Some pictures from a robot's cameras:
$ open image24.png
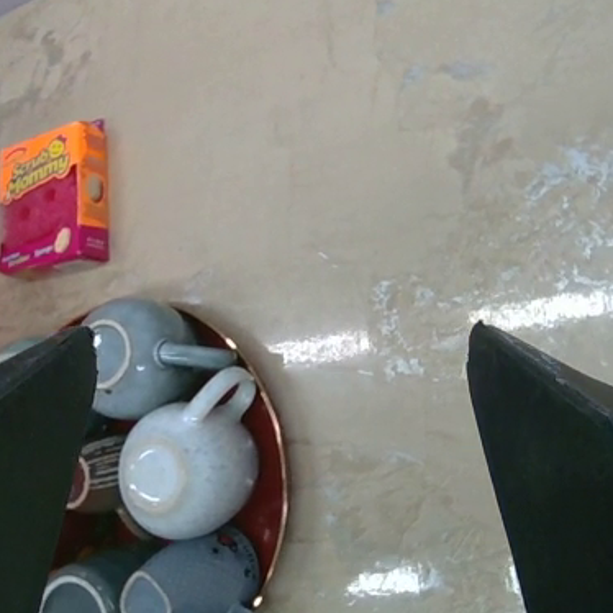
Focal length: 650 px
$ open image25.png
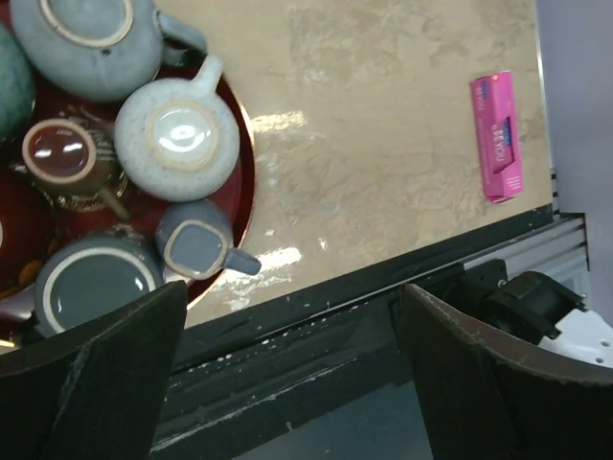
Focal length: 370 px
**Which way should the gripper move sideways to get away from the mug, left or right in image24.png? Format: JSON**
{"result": "right"}

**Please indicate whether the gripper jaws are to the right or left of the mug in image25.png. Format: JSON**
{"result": "right"}

